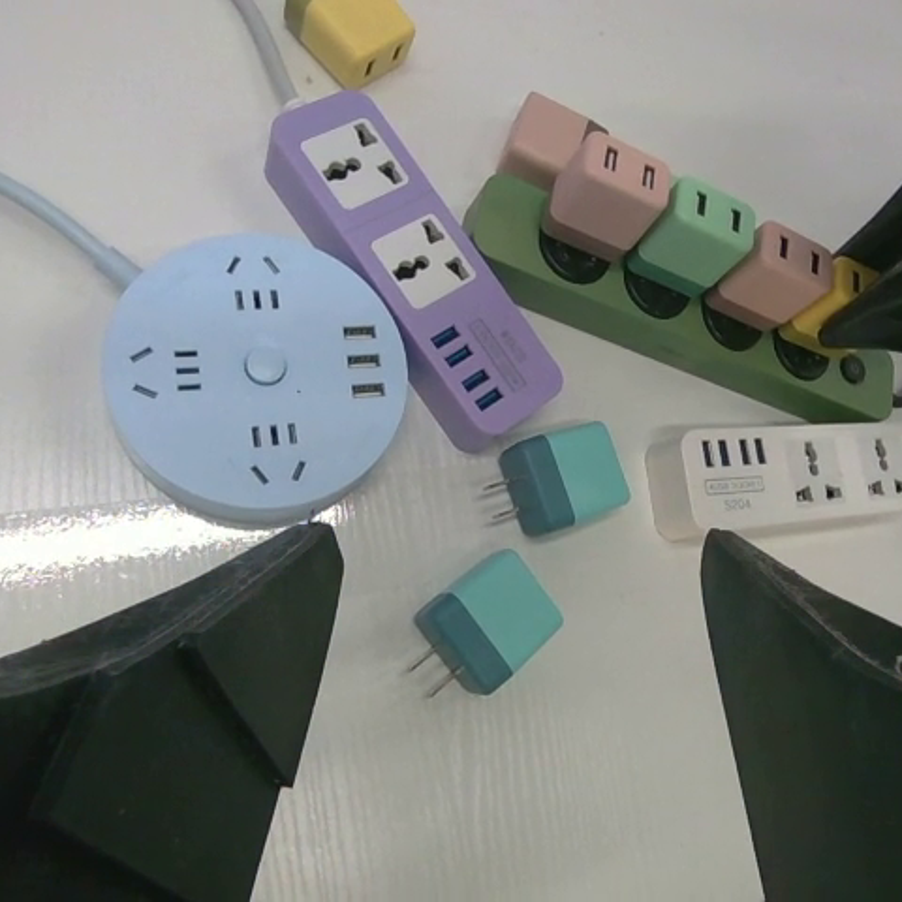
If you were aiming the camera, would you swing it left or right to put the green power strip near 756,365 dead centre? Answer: right
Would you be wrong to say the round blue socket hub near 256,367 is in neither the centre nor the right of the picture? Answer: no
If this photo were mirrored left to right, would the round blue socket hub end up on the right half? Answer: yes
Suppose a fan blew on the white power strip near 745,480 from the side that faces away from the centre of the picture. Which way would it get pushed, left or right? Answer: left
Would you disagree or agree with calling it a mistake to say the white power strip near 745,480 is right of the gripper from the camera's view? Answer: disagree
